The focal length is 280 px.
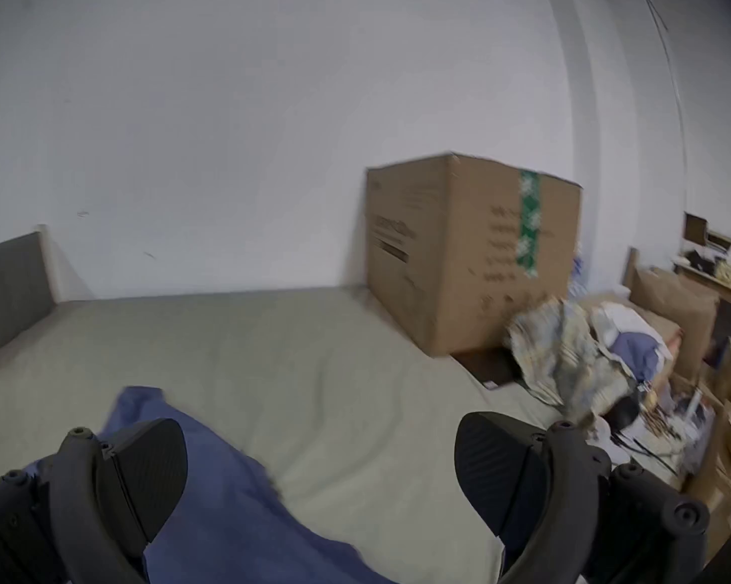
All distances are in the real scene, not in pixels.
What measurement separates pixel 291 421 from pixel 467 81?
1598 mm

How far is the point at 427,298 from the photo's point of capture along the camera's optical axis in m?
0.739

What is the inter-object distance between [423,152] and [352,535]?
134.3 centimetres

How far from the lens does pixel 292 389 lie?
580 millimetres

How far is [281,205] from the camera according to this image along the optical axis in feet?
3.479

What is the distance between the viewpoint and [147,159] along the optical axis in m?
0.791

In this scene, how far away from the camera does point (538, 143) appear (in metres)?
1.415

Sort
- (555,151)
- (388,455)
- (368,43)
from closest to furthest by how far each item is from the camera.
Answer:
(388,455)
(368,43)
(555,151)

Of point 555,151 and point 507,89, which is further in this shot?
point 555,151

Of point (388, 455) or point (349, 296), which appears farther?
point (349, 296)

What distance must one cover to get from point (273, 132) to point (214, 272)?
0.612 metres

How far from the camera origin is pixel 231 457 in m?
0.380

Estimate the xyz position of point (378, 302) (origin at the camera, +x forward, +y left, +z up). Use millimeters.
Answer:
(1109, -51, -39)

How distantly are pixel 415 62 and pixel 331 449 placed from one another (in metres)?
1.469

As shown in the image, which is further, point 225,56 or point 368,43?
point 368,43

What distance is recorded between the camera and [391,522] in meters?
0.314

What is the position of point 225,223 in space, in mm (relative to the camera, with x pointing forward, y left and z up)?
(1000, 542, 268)

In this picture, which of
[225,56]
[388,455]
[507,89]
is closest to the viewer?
[388,455]

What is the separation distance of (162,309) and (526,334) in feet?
3.856

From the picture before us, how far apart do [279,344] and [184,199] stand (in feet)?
2.284

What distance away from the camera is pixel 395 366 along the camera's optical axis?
70.4 cm

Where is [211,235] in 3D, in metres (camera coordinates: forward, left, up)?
(0.992, 0.603, 0.222)

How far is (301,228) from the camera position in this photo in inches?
44.18
